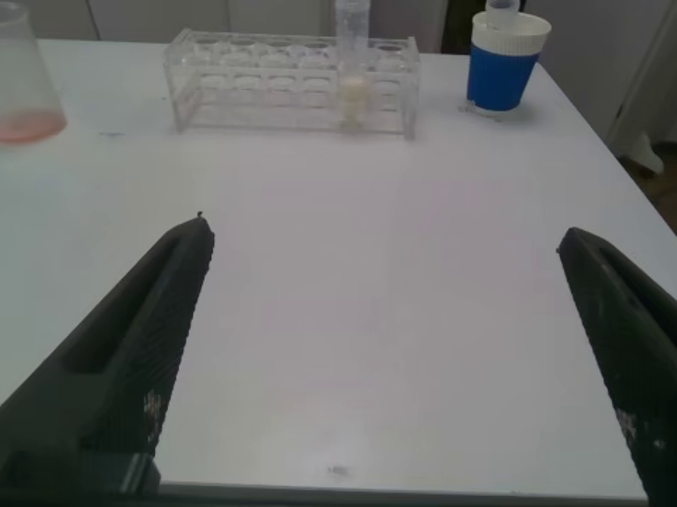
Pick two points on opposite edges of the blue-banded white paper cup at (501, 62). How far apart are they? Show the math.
True size ≈ 6.2 cm
Opposite edges: (471, 60), (533, 65)
Size in pixels = sqrt((533 - 471)^2 + (65 - 60)^2) = 62 px
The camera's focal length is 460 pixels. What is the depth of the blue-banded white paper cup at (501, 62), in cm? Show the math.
Depth = focal length * true size / size in pixels = 460 * 6.2 / 62 = 46.0 cm
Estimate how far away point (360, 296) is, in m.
0.30
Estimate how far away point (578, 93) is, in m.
1.49
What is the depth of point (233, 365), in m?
0.26
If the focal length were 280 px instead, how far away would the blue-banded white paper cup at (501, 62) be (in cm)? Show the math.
Depth = focal length * true size / size in pixels = 280 * 6.2 / 62 = 28.0 cm
